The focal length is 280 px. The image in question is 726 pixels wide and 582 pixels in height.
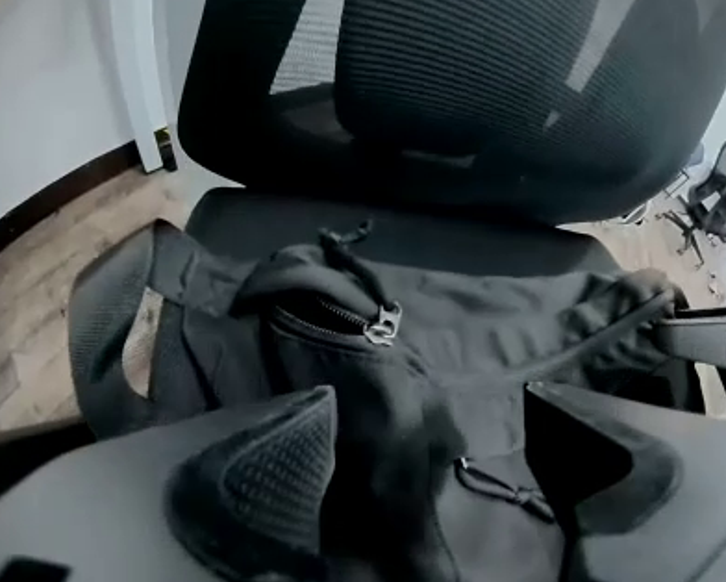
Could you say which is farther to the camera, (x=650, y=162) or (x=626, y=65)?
(x=650, y=162)

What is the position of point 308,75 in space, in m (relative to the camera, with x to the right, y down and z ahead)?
(-0.037, -0.120, 0.133)

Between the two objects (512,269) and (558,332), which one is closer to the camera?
(558,332)

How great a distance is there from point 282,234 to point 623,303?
0.300 m

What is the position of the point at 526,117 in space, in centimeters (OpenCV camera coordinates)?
(10.9, -11.9, 14.6)

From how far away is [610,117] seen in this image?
13.8cm

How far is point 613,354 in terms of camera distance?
0.570 feet

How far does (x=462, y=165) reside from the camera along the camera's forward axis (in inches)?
7.57

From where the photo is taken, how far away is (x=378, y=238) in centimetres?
23.0

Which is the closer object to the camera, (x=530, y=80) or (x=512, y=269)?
(x=530, y=80)

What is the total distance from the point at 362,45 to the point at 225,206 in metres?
0.160

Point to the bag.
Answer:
(371, 397)

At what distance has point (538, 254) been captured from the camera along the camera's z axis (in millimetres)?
260

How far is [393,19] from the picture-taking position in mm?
99

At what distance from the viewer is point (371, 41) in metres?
0.112

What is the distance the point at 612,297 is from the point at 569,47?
0.699 ft

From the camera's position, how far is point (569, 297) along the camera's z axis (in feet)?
0.685

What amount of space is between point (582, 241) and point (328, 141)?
0.329 metres
